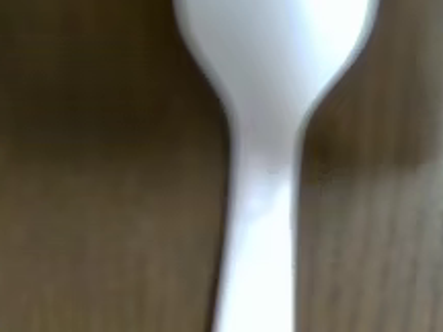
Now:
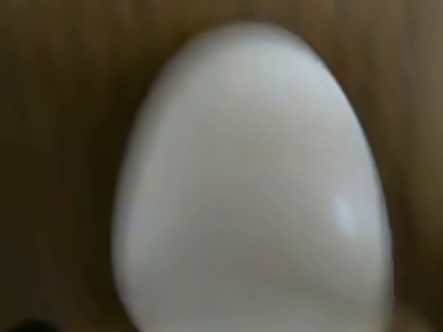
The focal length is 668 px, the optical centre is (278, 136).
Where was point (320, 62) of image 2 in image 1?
out of view
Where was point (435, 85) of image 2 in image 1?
out of view
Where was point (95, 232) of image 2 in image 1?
out of view
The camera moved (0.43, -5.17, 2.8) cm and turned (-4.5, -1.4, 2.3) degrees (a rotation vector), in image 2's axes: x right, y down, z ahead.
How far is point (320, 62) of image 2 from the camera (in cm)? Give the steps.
Match in image 1: out of view, so can't triangulate
Estimated depth ~ 7.8 cm
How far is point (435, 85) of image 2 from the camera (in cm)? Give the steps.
Match in image 1: out of view, so can't triangulate
Estimated depth ~ 7.9 cm
